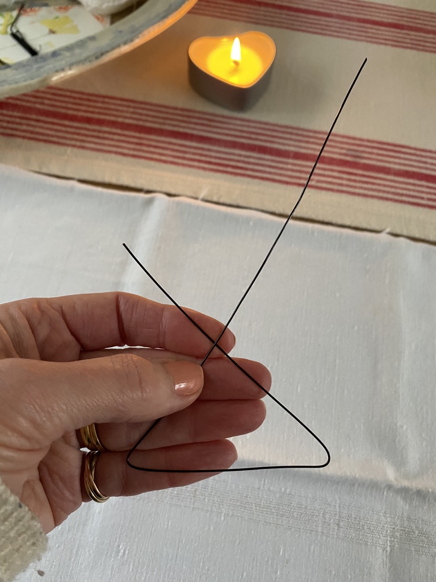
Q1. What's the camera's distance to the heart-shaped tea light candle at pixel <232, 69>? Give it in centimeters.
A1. 32.4

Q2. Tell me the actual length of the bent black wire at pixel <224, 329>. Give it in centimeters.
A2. 15.1

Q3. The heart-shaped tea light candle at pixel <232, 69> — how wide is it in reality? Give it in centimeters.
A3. 3.6

